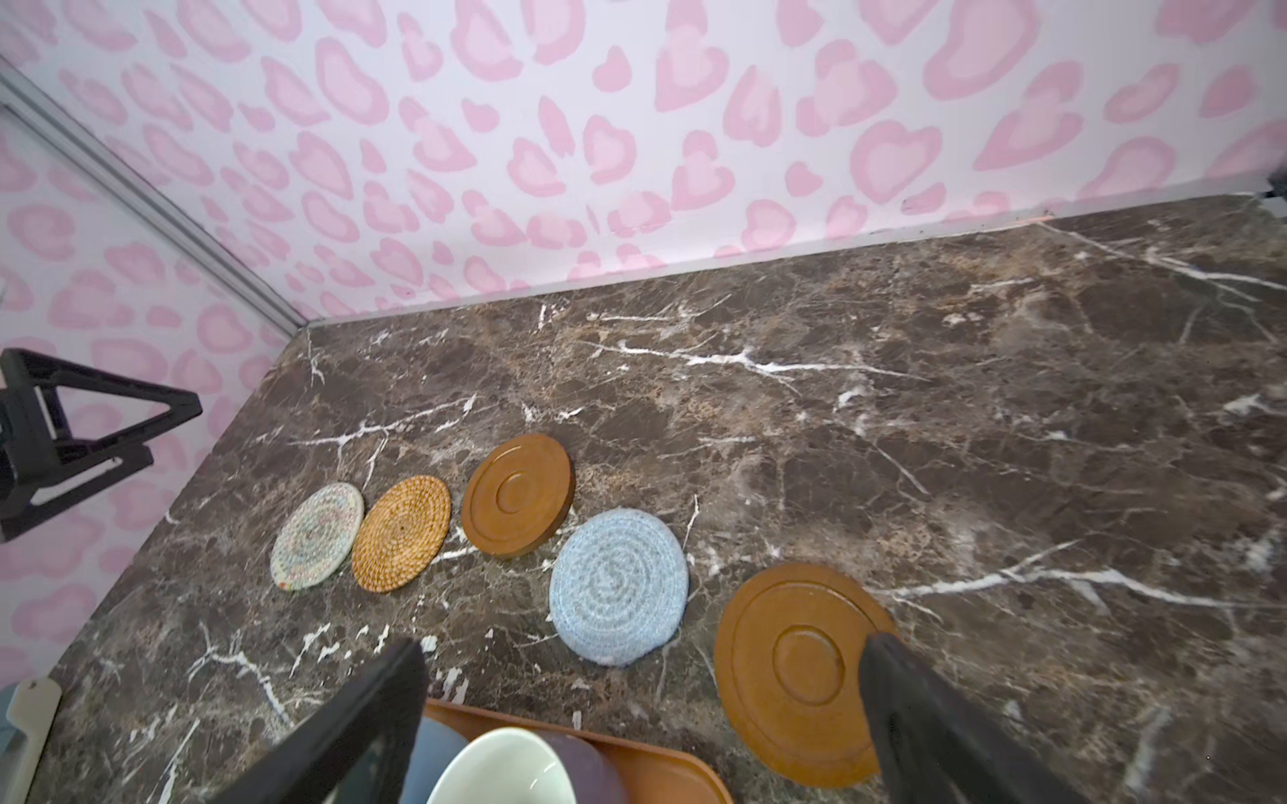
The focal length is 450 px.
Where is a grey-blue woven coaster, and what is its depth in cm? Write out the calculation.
Pixel: (619, 584)
Opposite edges: (552, 619), (682, 554)
Size in pixels = √((682 - 552)² + (619 - 554)²) = 145 px
Physical size ≈ 10.7 cm
Distance from the camera = focal length · physical size / size in pixels = 450 · 10.7 / 145 = 33.2 cm
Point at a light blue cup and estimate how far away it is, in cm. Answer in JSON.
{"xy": [440, 744], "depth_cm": 26.6}
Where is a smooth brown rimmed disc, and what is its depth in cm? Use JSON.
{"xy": [520, 490], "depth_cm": 40.6}
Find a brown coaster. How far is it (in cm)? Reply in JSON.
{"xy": [404, 526], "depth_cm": 43.0}
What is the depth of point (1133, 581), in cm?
24.7
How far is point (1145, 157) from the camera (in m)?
0.375
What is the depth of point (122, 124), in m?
0.539
